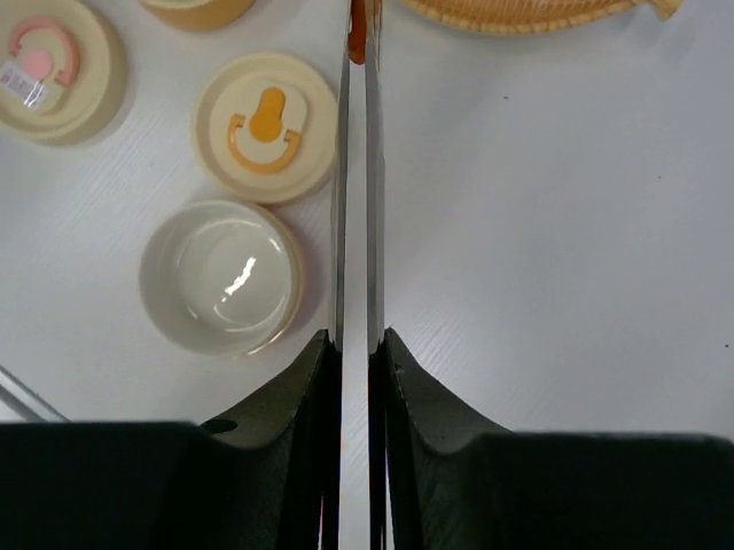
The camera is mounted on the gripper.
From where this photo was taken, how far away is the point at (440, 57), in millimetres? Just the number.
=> 349
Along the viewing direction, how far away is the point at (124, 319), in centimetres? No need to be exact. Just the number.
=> 36
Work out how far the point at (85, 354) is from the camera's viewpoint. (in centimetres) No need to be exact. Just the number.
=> 36
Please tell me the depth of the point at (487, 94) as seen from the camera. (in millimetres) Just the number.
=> 349
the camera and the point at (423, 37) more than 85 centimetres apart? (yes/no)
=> no
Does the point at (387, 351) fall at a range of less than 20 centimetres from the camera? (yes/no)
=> yes
